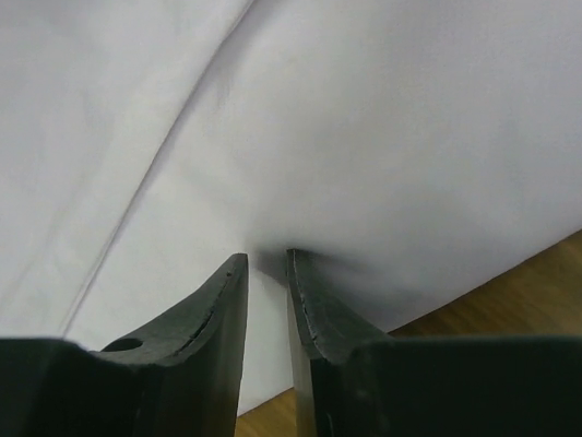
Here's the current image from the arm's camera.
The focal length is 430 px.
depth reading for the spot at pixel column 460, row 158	113 mm
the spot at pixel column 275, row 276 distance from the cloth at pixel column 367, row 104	66 mm
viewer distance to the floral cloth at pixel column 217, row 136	no floral cloth in view
